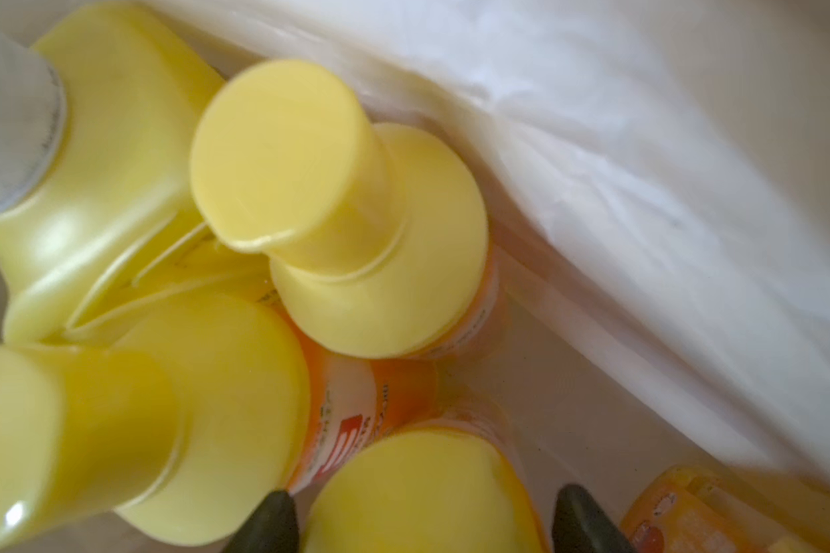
For the small bottle at (159, 428), give the up-or-down offset from the gripper's boresight in the wrist image.
Up: 1.0 inches.
does the gripper need to shift left to line up with the small bottle at (159, 428)
Yes.
By how much, and which way, is the yellow cap at (48, 428) off to the side of the gripper?
Left: 2.2 inches.
